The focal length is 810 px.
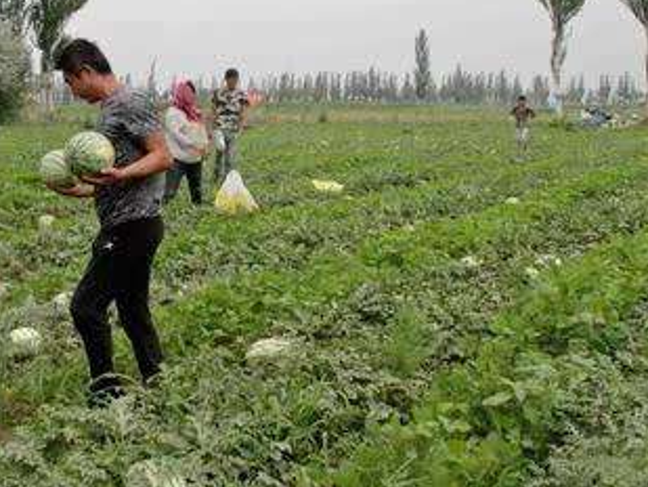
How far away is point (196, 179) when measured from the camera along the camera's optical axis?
10934mm

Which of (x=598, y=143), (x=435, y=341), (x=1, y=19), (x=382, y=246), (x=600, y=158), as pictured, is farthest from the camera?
(x=1, y=19)

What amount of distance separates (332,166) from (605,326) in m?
11.8

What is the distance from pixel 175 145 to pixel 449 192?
4.70 meters

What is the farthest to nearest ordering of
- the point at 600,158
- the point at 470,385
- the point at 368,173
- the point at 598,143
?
the point at 598,143 → the point at 600,158 → the point at 368,173 → the point at 470,385

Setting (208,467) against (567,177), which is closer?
(208,467)

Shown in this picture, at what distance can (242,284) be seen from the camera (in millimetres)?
6279

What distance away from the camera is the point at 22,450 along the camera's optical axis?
11.3ft

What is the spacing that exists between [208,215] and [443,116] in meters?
46.8

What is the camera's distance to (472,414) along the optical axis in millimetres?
3906

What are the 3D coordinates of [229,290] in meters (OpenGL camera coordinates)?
(-0.69, -0.34, -5.87)

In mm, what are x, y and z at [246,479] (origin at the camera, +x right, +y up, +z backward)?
(-339, -997, -3534)

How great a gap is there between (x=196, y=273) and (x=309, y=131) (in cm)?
2631

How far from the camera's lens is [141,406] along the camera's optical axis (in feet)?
13.6

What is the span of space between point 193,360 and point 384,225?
5556 mm

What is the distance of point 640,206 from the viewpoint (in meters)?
11.5

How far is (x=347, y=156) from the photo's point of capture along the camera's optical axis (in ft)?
61.6

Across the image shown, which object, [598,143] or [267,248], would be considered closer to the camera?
[267,248]

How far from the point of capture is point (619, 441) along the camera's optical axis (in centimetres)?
364

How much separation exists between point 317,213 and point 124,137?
6.08 metres

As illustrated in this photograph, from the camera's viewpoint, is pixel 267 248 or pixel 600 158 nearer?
pixel 267 248

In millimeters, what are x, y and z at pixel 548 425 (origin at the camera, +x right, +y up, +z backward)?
(978, -790, -3779)

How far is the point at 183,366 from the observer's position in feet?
14.8
